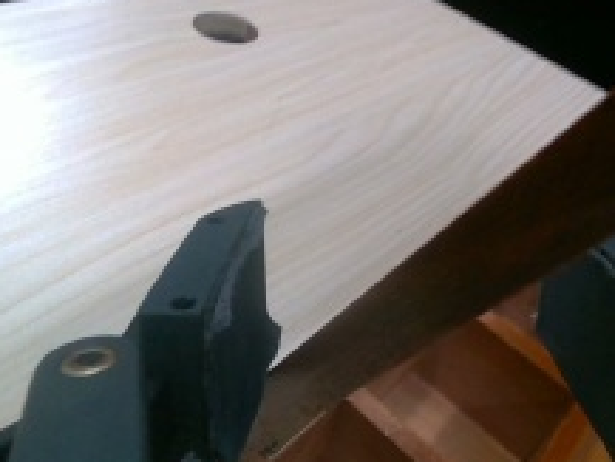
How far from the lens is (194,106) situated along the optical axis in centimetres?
37.9

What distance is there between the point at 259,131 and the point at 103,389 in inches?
12.57

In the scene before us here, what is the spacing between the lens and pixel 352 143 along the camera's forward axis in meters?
0.388

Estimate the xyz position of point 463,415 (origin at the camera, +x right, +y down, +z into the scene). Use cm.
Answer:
(6.6, 7.7, 25.8)

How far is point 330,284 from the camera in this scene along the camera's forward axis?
11.58 inches

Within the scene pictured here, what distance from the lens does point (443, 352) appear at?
0.253 meters

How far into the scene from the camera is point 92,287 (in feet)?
0.871

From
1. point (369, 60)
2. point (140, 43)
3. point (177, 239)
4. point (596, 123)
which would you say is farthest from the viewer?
point (369, 60)

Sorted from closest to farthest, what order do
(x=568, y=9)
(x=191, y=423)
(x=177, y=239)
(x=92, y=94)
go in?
(x=191, y=423) → (x=177, y=239) → (x=92, y=94) → (x=568, y=9)

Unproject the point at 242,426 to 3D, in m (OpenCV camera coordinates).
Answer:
(-0.009, 0.027, 0.085)

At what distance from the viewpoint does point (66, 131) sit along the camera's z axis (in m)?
0.335

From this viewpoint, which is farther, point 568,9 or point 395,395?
point 568,9

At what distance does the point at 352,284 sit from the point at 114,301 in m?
0.108

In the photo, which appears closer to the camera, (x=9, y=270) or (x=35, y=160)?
(x=9, y=270)

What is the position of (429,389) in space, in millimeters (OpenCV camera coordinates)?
(53, 68, 264)

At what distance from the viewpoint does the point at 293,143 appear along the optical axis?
1.225ft

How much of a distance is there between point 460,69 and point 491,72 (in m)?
0.032

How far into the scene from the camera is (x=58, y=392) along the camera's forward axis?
64mm

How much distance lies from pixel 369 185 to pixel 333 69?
5.26 inches

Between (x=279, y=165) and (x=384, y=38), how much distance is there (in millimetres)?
218

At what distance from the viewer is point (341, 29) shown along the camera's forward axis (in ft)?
1.656

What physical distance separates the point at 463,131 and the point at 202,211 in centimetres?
20.8

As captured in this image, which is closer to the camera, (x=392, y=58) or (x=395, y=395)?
(x=395, y=395)
